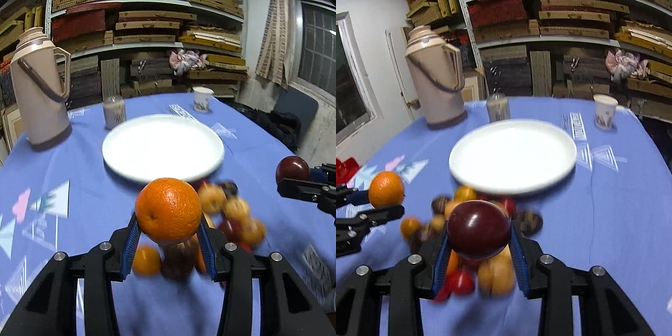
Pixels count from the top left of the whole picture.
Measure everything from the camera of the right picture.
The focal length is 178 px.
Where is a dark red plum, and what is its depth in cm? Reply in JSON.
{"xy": [478, 228], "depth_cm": 9.4}
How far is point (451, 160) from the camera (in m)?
0.354
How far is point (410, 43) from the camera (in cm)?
41.0
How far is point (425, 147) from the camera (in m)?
0.507
